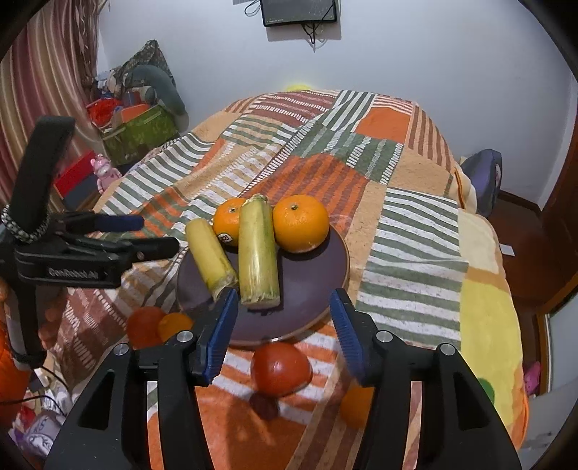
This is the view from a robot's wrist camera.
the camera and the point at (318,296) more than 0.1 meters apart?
yes
